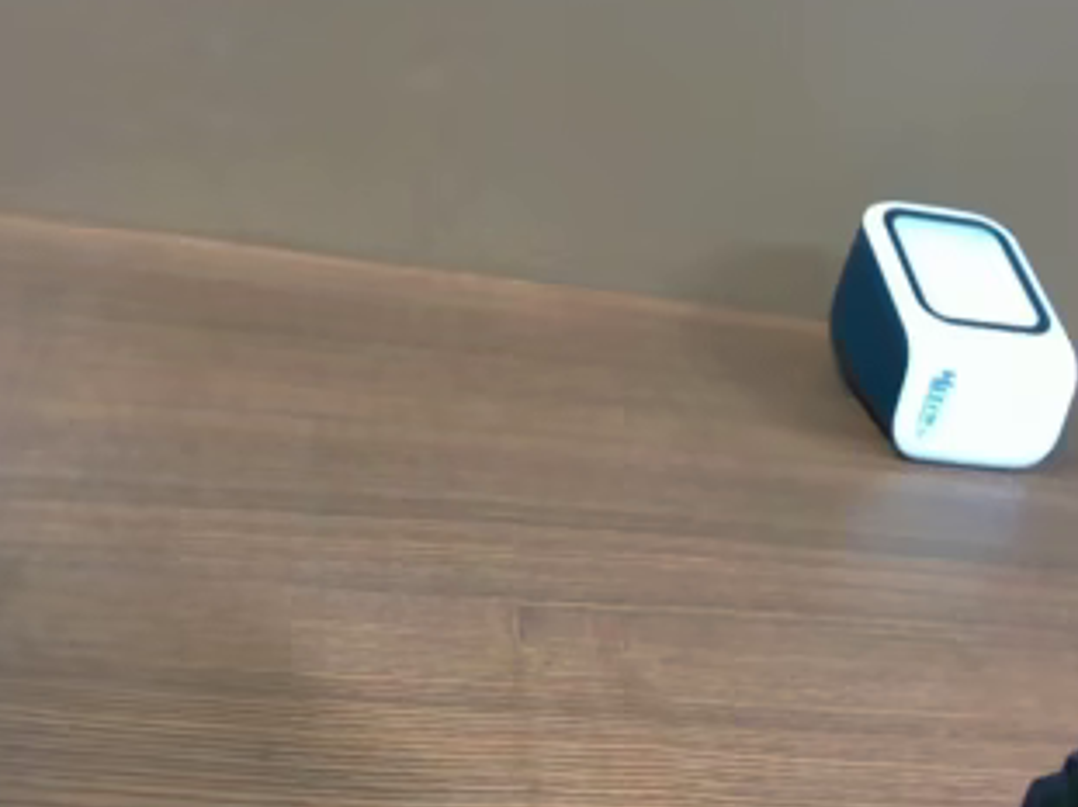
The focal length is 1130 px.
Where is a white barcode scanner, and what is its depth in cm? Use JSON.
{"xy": [954, 355], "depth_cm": 51.5}
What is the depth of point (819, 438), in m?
0.541
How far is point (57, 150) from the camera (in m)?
0.582
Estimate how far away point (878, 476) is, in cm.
51.8
